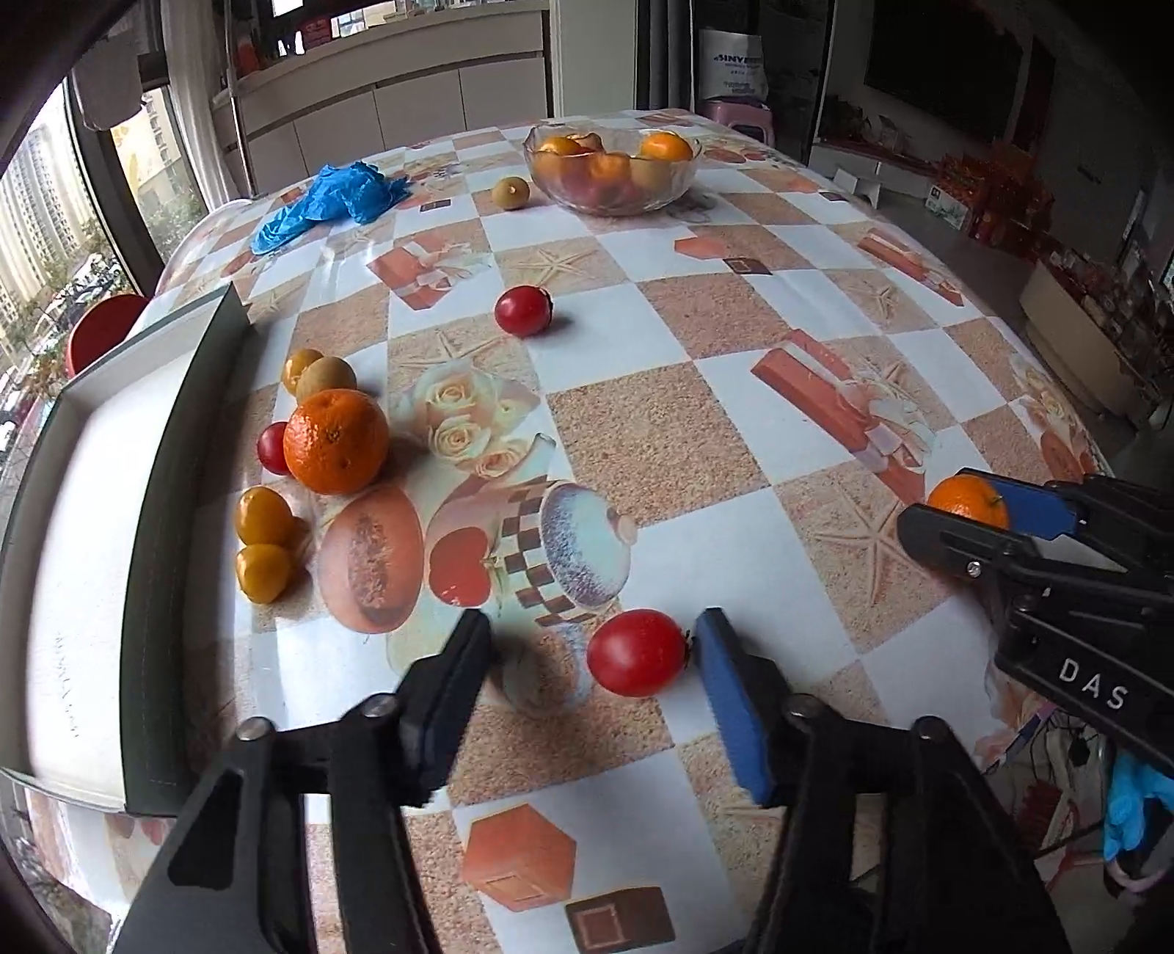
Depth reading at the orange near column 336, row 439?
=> Roughly 12.6 cm.
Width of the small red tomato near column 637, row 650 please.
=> Somewhere near 2.4 cm.
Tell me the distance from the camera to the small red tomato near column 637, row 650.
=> 10.3 cm or so.
